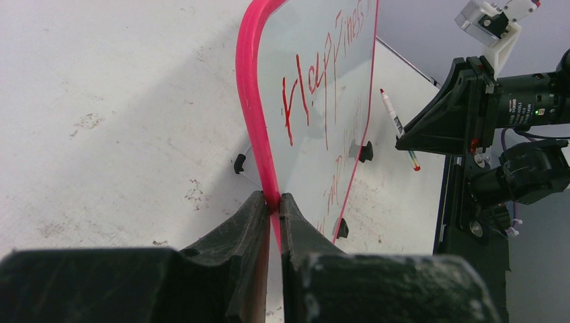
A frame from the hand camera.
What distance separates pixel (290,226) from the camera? About 96 millimetres.
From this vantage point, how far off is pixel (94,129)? Looks like 320 millimetres.
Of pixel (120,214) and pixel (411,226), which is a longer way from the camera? Pixel (411,226), I'd say.
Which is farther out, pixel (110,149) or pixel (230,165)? I think pixel (230,165).
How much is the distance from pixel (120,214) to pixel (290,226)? The distance is about 265 millimetres.
